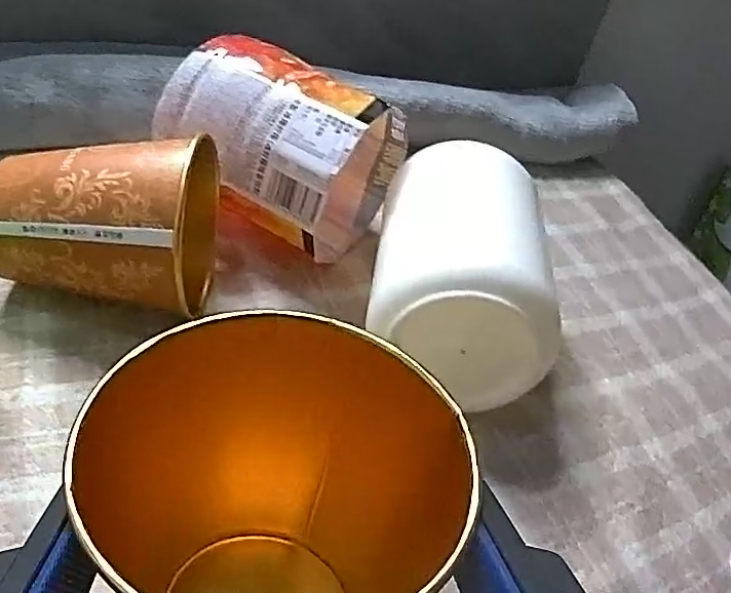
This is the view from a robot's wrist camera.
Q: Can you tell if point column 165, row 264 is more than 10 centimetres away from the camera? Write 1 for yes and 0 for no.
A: 1
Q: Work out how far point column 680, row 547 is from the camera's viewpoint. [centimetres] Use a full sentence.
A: In camera coordinates, point column 680, row 547 has a depth of 21.6 centimetres.
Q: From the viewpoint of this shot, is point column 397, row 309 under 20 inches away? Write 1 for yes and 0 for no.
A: 1
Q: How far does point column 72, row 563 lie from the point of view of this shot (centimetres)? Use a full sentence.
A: Point column 72, row 563 sits 9.0 centimetres from the camera.
